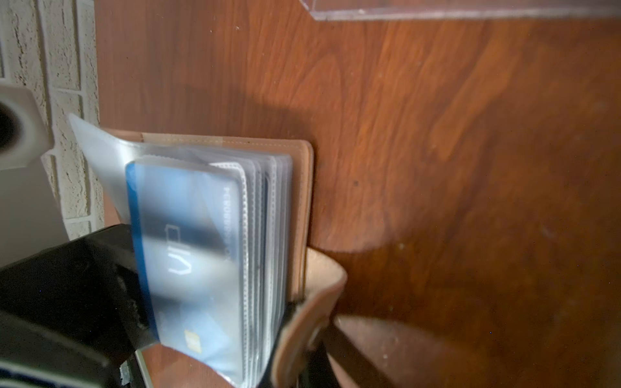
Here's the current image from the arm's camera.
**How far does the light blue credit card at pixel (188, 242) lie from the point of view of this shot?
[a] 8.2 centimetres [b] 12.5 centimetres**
a

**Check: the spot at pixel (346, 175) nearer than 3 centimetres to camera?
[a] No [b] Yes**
a

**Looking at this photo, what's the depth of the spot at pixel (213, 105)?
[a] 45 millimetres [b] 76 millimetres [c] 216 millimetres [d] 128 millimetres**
d

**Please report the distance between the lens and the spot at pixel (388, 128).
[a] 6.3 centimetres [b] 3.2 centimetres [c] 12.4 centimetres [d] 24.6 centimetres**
a

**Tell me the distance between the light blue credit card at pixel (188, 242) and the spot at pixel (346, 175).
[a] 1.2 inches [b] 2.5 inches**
b

